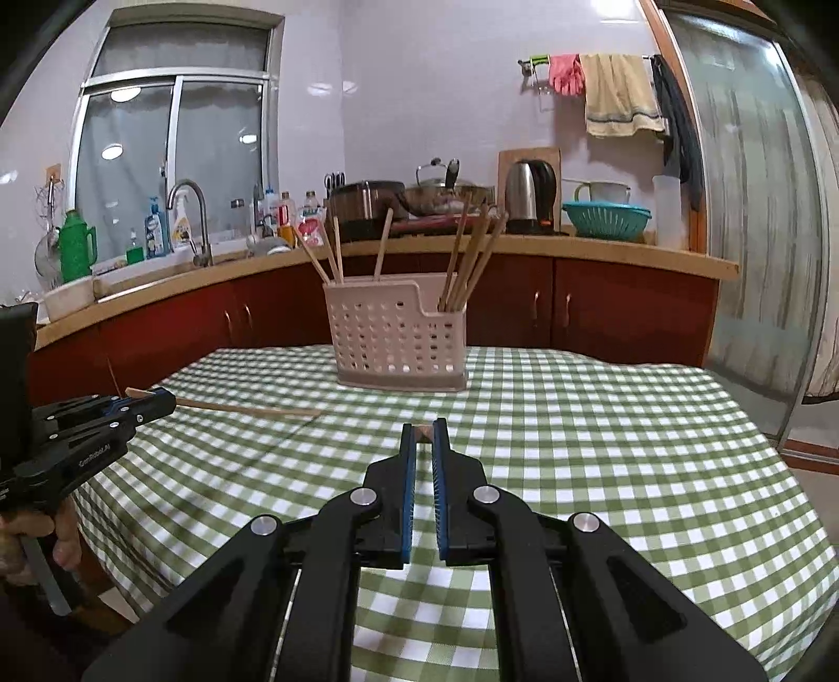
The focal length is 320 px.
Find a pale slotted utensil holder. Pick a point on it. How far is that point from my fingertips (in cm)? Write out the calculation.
Where the fingertips would meet: at (425, 443), depth ≈ 12.9 cm
Pale slotted utensil holder: at (391, 339), depth ≈ 40.0 cm
Forward = object depth − fingertip depth = 40.0 − 12.9 = 27.1 cm
Right of the fingertips ≈ -3.9 cm
Down from the fingertips ≈ -5.5 cm
Distance = √(forward² + right² + down²) = √(27.1² + (-3.9)² + (-5.5)²) = 27.9 cm
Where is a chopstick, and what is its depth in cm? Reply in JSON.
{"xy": [295, 411], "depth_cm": 38.3}
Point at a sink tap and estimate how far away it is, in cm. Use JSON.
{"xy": [205, 259], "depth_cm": 99.7}
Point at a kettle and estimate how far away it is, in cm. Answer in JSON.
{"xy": [531, 178], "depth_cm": 75.7}
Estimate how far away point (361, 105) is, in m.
1.359
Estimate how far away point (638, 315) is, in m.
0.542
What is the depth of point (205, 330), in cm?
70.3
